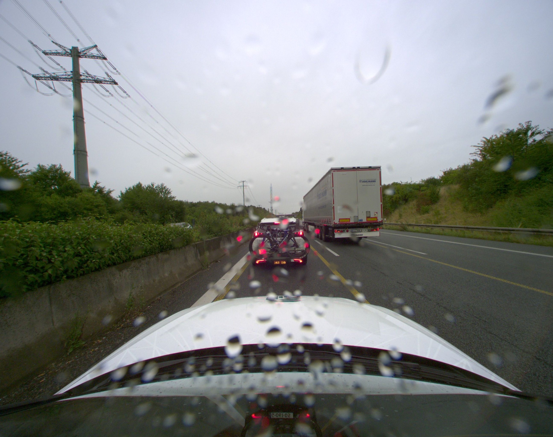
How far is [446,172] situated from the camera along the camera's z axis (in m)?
37.6

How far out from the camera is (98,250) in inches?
121

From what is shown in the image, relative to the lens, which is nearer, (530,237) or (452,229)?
(530,237)

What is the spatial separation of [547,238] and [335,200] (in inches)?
422

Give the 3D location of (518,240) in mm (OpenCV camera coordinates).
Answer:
(12821, 1253, 11148)

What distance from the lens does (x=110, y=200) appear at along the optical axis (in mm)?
37280

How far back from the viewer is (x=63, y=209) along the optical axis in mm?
22305

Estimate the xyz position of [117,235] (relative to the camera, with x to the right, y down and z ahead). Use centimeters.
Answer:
(-284, 32, 361)

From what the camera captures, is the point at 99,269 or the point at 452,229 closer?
the point at 99,269

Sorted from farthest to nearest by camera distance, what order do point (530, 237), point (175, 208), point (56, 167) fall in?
point (175, 208), point (56, 167), point (530, 237)

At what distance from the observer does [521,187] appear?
17829 mm

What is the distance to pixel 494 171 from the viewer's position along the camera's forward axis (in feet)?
64.7

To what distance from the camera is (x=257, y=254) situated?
587cm

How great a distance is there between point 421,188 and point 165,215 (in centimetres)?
4903

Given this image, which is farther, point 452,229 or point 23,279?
point 452,229

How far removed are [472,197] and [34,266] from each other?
1202 inches

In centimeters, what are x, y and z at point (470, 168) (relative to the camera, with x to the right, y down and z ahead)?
(2130, -536, 2316)

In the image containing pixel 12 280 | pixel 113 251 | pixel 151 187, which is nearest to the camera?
pixel 12 280

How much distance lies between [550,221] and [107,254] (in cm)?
1931

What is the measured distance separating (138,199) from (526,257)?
156 ft

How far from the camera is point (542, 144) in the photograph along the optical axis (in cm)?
1699

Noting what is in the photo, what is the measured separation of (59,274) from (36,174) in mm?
41088

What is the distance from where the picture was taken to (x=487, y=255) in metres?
7.64
